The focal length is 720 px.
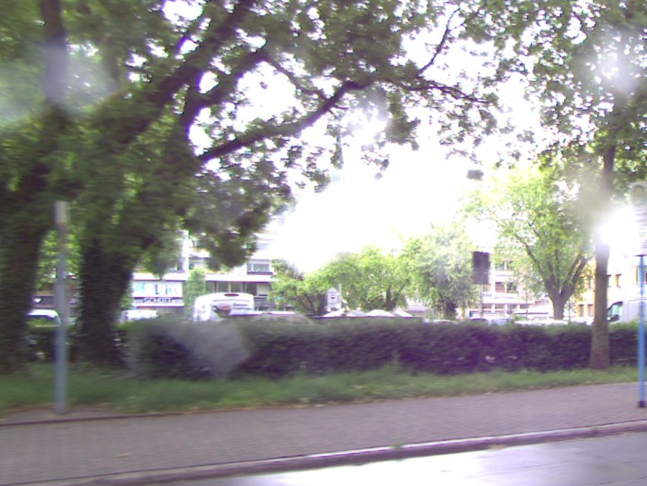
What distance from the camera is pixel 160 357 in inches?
539

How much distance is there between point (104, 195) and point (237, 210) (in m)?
7.83

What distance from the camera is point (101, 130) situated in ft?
44.7

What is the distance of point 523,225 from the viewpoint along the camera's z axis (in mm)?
45128

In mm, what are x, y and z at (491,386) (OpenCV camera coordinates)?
(2946, 2426, 12285)

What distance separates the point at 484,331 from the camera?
52.0ft

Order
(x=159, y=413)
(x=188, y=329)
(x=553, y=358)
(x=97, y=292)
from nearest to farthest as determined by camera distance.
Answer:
(x=159, y=413) → (x=188, y=329) → (x=553, y=358) → (x=97, y=292)

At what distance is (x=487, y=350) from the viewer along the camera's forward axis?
52.6 ft

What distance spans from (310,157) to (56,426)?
62.7 ft

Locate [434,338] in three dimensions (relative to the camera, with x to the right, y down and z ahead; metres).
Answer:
(2.39, 1.98, 15.31)

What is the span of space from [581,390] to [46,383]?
340 inches

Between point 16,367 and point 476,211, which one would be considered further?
point 476,211

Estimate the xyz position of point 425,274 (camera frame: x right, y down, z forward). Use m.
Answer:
(9.29, 2.68, 65.30)

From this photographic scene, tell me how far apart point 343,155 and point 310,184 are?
246 cm

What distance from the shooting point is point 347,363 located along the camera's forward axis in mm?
14574

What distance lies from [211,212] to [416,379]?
11.3 meters

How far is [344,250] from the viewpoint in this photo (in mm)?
79764

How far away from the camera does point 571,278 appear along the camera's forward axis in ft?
165

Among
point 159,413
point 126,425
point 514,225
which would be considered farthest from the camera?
point 514,225

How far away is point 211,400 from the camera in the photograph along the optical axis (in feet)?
35.9

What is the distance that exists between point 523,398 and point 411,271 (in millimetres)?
55992

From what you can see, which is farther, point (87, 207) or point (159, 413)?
point (87, 207)

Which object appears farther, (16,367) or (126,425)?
(16,367)
